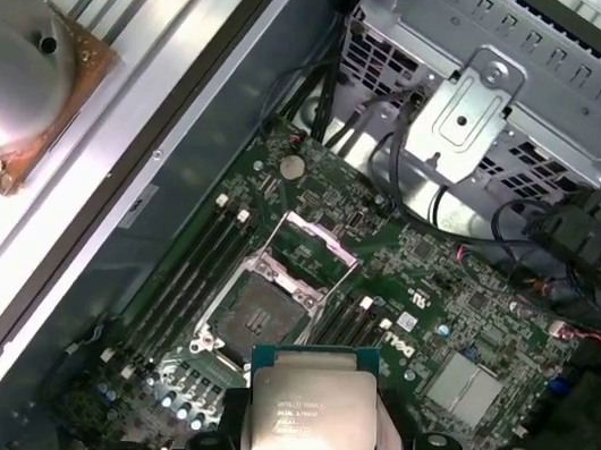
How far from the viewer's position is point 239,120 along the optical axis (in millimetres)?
304

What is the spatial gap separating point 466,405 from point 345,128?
23.8 centimetres

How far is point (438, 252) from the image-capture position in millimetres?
361

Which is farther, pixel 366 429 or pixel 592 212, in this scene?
pixel 592 212

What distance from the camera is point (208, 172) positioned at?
1.061 ft

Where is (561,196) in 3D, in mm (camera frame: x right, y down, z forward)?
(187, -20, 325)

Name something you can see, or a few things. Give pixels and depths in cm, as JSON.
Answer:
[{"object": "cpu", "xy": [307, 418], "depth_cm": 15.1}, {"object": "open socket", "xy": [273, 302], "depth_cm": 35.3}]

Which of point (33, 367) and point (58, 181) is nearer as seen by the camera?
point (33, 367)

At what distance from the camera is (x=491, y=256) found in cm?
37.3

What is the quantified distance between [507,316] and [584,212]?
10.8 centimetres

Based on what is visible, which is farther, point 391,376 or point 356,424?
point 391,376

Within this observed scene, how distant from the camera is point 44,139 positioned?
0.376 meters

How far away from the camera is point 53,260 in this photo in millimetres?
207

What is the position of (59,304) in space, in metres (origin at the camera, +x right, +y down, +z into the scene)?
(-0.115, 0.038, 0.210)

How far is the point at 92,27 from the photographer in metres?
0.394

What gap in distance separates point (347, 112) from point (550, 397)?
277 millimetres

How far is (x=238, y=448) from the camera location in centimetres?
11.9

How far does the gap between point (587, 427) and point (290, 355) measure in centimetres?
25.0
